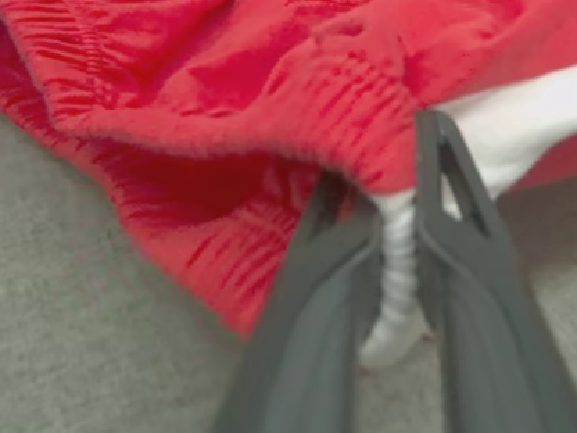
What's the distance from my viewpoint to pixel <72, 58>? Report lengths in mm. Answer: I'd say 166mm.
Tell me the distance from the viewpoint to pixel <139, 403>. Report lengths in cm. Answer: About 14.9cm.
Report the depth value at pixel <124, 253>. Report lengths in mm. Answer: It's roughly 171mm from the lens.
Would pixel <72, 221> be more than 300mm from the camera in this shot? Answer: Nope
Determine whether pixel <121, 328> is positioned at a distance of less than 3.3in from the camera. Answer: Nope
